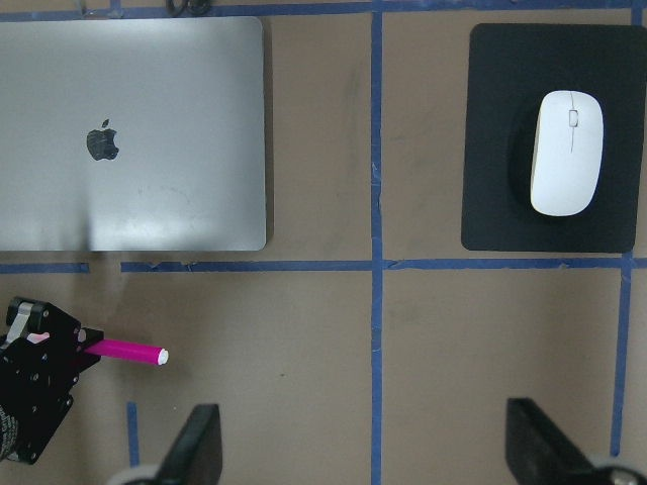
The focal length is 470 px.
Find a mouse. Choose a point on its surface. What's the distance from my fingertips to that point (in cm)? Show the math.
Where the fingertips would meet: pixel (360, 411), depth: about 16.0 cm
Mouse: pixel (568, 151), depth: about 41.0 cm
Forward = object depth - fingertip depth = 41.0 - 16.0 = 25.0 cm
Right of the fingertips: about 20.1 cm
Down from the fingertips: about -13.8 cm
Total distance = sqrt(forward^2 + right^2 + down^2) = sqrt(25.0^2 + 20.1^2 + (-13.8)^2) = 34.9 cm
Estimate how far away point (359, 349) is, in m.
0.460
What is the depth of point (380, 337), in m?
0.458
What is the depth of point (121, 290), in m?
0.459
